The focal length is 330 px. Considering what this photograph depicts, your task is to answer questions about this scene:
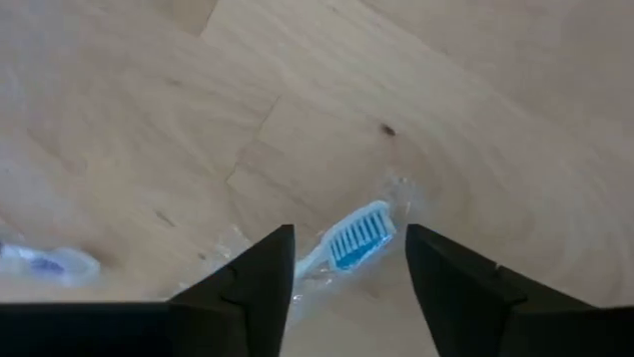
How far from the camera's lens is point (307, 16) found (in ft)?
0.434

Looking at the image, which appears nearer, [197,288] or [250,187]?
[197,288]

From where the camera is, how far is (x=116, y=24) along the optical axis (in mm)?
156

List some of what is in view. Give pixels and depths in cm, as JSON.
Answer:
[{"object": "wrapped blue-headed toothbrush", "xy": [354, 240], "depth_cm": 12.5}]

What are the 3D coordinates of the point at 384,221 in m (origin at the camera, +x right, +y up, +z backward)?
(0.026, -0.016, -0.124)

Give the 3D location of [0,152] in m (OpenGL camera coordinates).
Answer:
(-0.180, 0.014, -0.183)

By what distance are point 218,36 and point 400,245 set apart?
119mm

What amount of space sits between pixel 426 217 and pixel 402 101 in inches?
1.82

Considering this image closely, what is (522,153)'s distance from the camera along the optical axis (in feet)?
0.384

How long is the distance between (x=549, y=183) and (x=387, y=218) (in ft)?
0.195

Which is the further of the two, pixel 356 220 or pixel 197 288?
pixel 356 220

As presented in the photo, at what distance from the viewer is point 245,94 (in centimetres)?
14.3

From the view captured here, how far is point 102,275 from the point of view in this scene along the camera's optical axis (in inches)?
6.82

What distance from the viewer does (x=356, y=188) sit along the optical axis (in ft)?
0.440

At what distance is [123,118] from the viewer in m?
0.160

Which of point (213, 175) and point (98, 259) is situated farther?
point (98, 259)

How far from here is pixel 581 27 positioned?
0.356ft

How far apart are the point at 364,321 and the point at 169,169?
0.374ft
